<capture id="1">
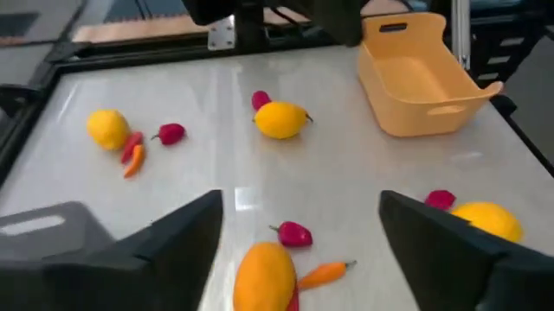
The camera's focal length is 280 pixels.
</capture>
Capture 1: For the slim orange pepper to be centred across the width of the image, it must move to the right.
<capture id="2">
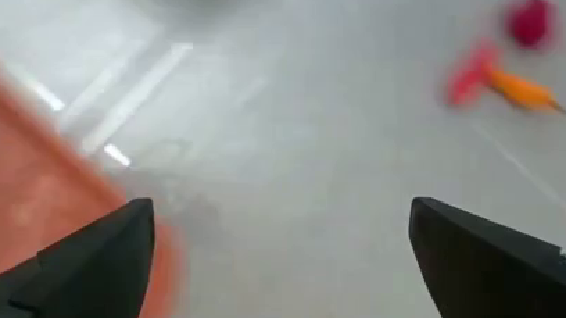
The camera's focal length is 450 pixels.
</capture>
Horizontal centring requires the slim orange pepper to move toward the left.
